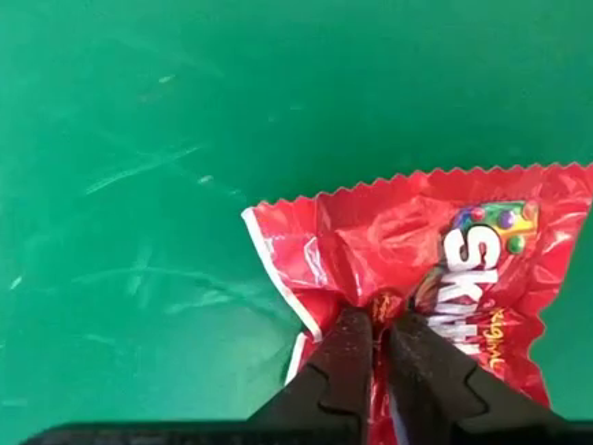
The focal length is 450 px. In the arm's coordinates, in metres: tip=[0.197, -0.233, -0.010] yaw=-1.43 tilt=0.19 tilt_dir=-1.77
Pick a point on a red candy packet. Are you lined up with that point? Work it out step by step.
Red candy packet: at (423, 267)
Spot straight below the gripper: (379, 328)
Offset right in the picture ≈ 0.006 m
Offset up in the picture ≈ 0.021 m
Picture right, in the arm's axes = (cos(yaw), sin(yaw)) = (cos(-1.43), sin(-1.43)) = (0.140, -0.990)
Picture up, in the arm's axes = (-sin(yaw), cos(yaw)) = (0.990, 0.140)
Move = offset right * picture right + offset up * picture up = 0.006 * (0.140, -0.990) + 0.021 * (0.990, 0.140) = (0.022, -0.003) m
Goal = tip + move = (0.197, -0.233) + (0.022, -0.003) = (0.219, -0.236) m
Length of the move = sqrt(0.022^2 + (-0.003)^2) = 0.022 m
Lined up (within 0.02 m)? 0.022 >= 0.02, so no
